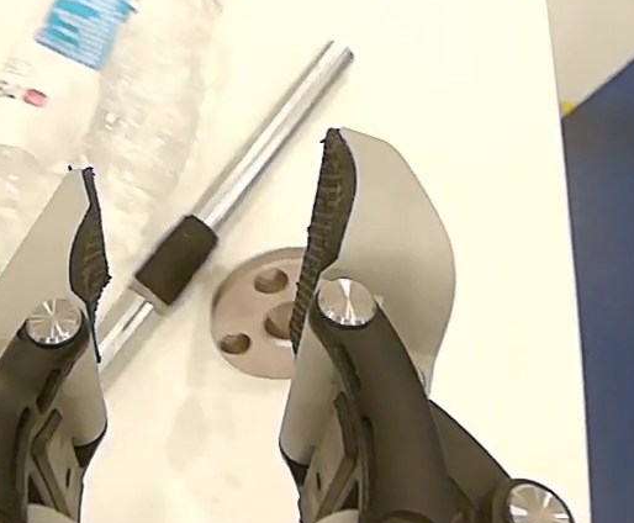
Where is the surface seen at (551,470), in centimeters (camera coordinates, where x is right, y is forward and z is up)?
(8.4, 25.0, -7.9)

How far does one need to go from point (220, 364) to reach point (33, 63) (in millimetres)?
135

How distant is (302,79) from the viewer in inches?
10.00

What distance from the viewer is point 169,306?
0.742ft

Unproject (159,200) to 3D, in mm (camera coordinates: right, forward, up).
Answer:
(-64, 222, 20)

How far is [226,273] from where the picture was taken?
244mm

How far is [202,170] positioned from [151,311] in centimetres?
6.5

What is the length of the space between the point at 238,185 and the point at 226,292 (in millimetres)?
43

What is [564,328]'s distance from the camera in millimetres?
263

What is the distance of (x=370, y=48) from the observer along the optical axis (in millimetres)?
279

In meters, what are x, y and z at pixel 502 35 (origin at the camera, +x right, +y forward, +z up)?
(0.086, 0.290, 0.106)

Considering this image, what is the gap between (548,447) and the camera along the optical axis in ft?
0.83

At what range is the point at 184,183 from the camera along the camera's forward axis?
25.1 cm

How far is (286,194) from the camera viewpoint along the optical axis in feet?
0.84

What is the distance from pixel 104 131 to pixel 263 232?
0.256ft

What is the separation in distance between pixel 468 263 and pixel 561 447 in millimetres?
76

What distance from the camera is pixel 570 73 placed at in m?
1.03
